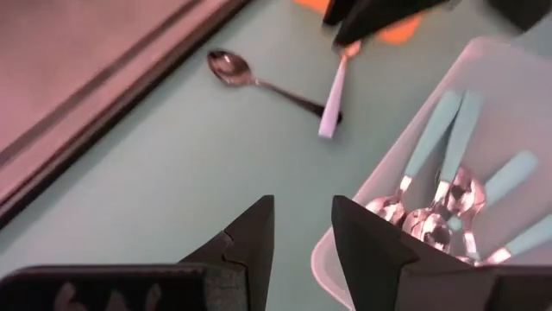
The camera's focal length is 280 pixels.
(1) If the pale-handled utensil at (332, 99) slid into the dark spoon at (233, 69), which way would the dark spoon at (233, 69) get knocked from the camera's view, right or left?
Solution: left
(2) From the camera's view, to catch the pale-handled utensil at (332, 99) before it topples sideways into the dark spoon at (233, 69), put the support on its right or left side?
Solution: left
